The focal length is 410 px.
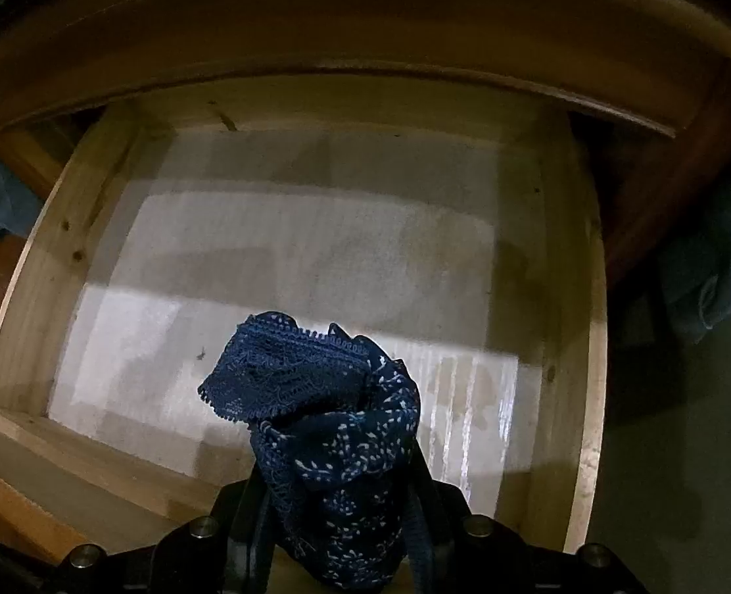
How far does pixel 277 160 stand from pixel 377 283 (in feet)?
0.433

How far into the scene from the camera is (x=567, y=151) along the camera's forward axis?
23.1cm

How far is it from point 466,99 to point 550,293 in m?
0.149

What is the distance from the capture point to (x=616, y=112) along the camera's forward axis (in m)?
0.129

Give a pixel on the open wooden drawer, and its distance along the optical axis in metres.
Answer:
[32, 289], 0.225 metres

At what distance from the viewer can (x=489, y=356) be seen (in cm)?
24.0

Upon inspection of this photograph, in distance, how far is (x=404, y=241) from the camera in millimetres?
272

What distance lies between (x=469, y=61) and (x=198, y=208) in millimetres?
234

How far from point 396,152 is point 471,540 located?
0.918 ft

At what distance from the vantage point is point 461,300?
0.254m

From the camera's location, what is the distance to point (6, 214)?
9.91 inches

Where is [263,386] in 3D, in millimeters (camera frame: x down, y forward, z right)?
(21, 95, -25)

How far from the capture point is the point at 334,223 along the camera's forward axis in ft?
0.919

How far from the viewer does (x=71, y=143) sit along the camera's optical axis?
254 mm

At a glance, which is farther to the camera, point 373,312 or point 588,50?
point 373,312

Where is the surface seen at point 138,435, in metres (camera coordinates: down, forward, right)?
(0.090, 0.232, -0.154)

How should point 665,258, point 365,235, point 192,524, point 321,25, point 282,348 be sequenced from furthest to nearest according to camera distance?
point 365,235 > point 665,258 > point 321,25 > point 282,348 > point 192,524

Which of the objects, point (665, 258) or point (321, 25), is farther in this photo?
point (665, 258)
